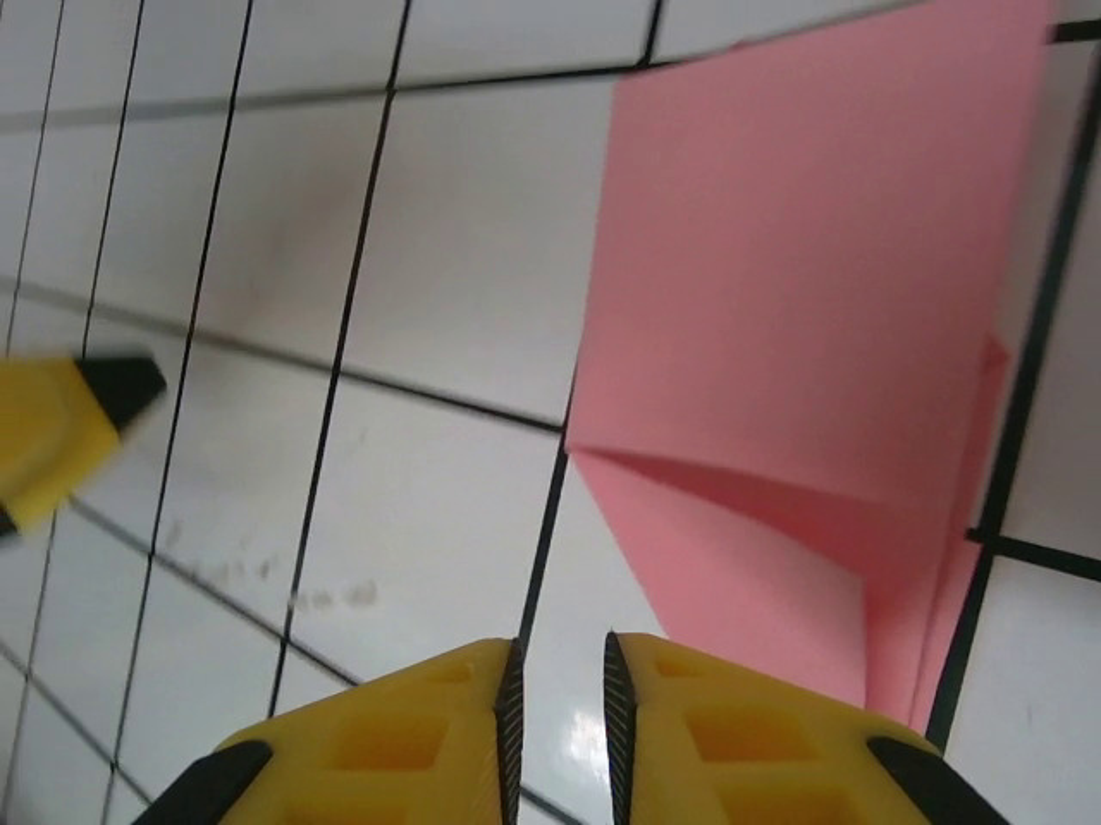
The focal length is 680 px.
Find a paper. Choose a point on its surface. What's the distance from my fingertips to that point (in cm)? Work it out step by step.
Where the fingertips would meet: at (565, 670), depth ≈ 9.3 cm
Paper: at (788, 370), depth ≈ 15.6 cm
Ahead = object depth - fingertip depth = 15.6 - 9.3 = 6.3 cm
Right of the fingertips ≈ 5.3 cm
Down from the fingertips ≈ -4.6 cm
Straight-line distance = √(ahead² + right² + down²) = √(6.3² + 5.3² + (-4.6)²) = 9.4 cm
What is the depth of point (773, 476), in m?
0.156
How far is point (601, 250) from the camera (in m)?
0.185
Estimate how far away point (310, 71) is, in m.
0.261
